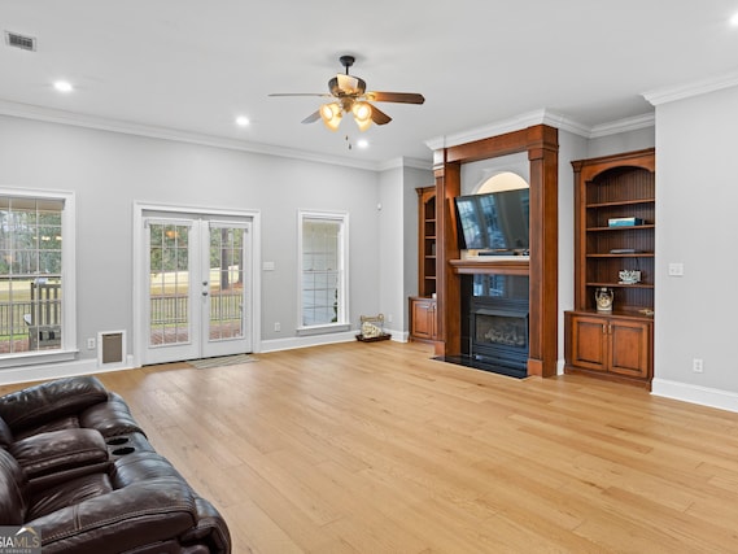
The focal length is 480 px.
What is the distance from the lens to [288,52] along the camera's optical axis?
397cm

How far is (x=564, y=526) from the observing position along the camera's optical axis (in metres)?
2.47

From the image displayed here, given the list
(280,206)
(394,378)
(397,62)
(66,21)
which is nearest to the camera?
(66,21)

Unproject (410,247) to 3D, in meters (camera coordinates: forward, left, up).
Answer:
(8.10, -0.70, 0.50)

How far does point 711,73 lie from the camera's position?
4.28m

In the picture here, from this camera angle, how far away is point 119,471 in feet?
6.27

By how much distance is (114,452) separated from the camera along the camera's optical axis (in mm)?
2150

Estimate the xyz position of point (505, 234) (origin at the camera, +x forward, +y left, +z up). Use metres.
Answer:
(6.08, -1.73, 0.54)

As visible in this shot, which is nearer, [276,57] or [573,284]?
[276,57]

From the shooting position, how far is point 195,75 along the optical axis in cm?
447

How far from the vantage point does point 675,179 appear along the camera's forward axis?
15.4ft

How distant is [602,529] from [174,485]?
212 centimetres

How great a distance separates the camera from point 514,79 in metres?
4.54

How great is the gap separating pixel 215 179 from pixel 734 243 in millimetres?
6003

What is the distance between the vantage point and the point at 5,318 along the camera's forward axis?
5.34 meters

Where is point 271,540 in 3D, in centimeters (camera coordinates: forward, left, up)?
(237, 48, -130)

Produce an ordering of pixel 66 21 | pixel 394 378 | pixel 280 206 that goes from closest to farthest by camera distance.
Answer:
pixel 66 21
pixel 394 378
pixel 280 206

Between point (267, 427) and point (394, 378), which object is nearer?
point (267, 427)

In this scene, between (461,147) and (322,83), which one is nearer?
(322,83)

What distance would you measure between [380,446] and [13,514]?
2.48 m

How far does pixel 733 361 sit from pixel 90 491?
5002 millimetres

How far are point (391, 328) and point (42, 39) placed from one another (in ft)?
19.9

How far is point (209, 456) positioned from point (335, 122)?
2756mm
